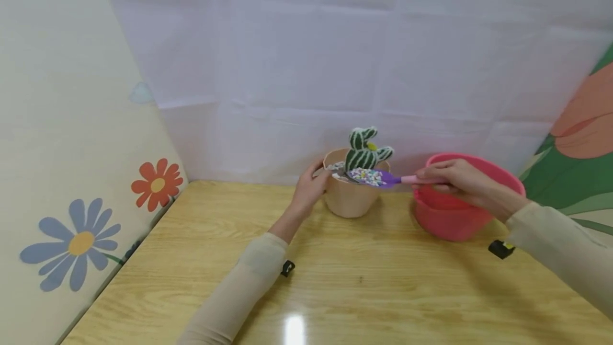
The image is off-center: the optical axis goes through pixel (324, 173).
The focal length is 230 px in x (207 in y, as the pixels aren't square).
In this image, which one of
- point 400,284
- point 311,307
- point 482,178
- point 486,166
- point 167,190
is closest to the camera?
point 482,178

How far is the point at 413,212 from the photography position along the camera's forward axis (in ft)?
2.187

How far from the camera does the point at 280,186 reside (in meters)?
0.713

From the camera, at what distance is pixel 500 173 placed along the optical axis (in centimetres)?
54.2

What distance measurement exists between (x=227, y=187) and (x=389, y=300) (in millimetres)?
536

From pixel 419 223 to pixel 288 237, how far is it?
384 millimetres

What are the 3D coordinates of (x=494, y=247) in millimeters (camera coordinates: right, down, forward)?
(296, 144, 407)

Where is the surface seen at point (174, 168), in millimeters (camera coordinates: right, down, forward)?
(-398, -13, 618)

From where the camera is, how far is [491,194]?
39.4cm

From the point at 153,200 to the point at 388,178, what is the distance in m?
0.572

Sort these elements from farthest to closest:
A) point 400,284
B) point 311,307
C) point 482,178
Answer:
point 400,284
point 311,307
point 482,178

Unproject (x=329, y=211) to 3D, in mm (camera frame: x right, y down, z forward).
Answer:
(14, 119, 653)

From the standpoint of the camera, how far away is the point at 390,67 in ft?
1.805

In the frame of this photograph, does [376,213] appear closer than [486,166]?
No

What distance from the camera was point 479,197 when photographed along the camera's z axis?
16.31 inches

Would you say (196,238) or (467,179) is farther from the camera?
(196,238)

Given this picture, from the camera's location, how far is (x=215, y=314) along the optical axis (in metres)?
0.362

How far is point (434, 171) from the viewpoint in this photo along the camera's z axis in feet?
1.473

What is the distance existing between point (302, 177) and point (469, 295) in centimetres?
44.7

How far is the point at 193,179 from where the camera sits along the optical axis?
692 mm

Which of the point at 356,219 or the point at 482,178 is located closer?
the point at 482,178

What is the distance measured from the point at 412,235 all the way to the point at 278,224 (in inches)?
14.51

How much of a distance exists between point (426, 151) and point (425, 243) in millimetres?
277
